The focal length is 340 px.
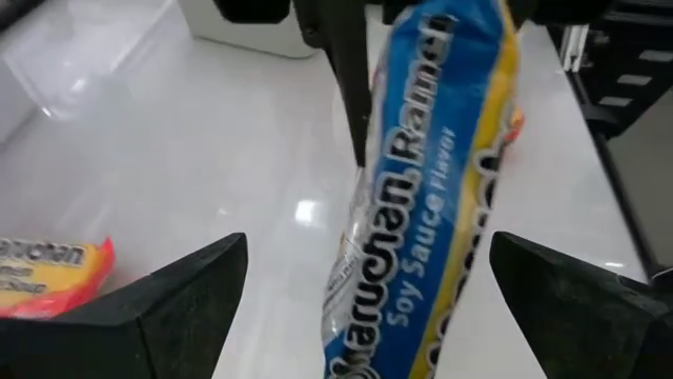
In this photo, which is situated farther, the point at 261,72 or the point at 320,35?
the point at 261,72

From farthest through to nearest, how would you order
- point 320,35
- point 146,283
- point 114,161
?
point 114,161, point 320,35, point 146,283

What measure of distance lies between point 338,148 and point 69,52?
37.0 cm

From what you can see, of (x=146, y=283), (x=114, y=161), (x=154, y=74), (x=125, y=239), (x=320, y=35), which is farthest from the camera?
(x=154, y=74)

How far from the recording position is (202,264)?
0.264 feet

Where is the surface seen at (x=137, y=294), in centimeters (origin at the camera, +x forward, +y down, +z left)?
(6.6, 2.0, 4.0)

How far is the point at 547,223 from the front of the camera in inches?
11.70

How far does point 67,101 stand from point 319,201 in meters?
0.308

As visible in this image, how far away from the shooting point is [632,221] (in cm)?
30.1

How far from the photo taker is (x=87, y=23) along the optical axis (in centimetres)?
45.9

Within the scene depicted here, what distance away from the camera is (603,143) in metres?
0.360

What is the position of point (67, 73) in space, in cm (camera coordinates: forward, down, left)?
(39.8, -14.1, 32.1)

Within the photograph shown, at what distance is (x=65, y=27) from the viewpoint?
0.451 metres

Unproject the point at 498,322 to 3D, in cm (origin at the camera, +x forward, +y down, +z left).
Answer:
(24.7, 9.5, -11.7)

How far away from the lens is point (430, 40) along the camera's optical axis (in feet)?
0.243

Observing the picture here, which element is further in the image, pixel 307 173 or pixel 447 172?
pixel 307 173

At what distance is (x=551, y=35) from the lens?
47.8 cm

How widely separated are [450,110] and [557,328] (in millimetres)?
57

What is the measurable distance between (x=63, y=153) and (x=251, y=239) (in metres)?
0.217

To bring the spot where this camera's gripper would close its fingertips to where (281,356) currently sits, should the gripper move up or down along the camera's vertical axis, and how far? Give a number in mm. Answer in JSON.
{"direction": "down", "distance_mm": 92}

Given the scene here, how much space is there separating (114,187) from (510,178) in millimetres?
370

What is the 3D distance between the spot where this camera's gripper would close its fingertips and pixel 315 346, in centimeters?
15.5

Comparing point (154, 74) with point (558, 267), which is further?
point (154, 74)

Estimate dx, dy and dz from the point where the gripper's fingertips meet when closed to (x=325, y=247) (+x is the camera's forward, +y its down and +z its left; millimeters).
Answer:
(169, 26, 21)

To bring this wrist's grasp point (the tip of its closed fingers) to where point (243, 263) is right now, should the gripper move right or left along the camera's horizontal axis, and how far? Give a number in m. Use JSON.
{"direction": "left", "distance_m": 0.039}

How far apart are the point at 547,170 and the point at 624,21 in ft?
1.141

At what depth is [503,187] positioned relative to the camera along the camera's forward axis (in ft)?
1.046
